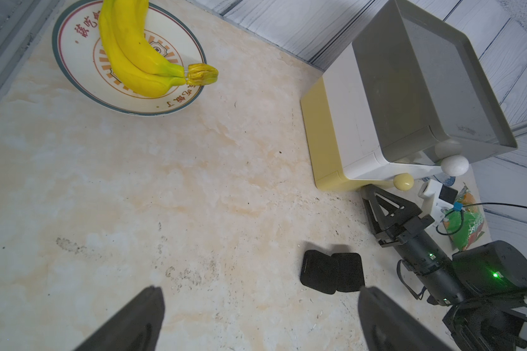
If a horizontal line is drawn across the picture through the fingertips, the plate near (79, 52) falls above it.
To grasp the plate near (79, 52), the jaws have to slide left.
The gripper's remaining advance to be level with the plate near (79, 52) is 26.9 centimeters.
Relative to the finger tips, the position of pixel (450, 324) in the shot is lower.
